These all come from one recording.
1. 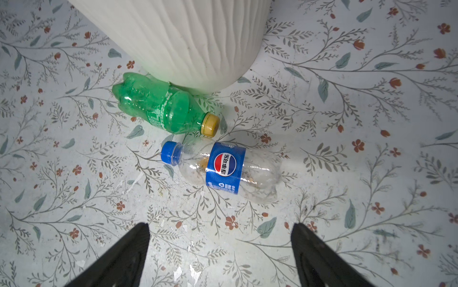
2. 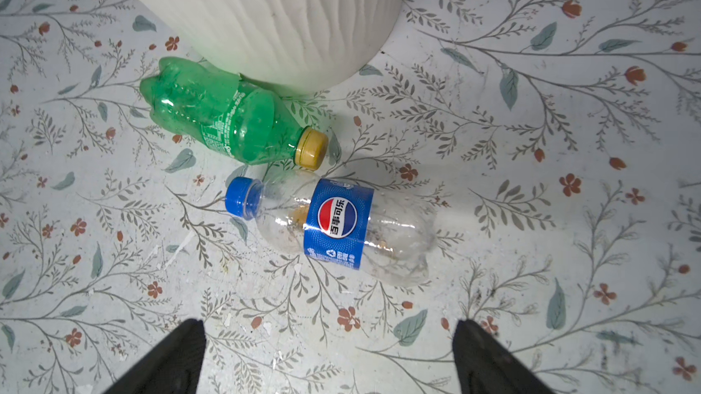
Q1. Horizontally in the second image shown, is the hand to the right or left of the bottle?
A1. right

